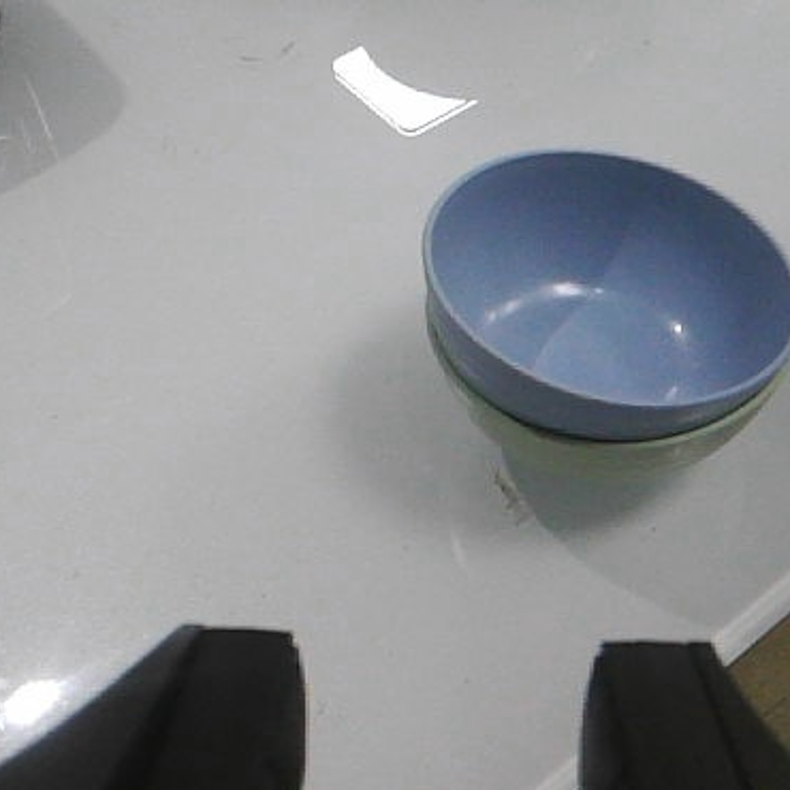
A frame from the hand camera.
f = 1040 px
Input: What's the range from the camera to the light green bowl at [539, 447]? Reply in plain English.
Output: Measured from the camera, the light green bowl at [539, 447] is 357 millimeters away.
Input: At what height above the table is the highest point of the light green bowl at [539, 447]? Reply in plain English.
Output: The top of the light green bowl at [539, 447] is 47 millimeters above the table.
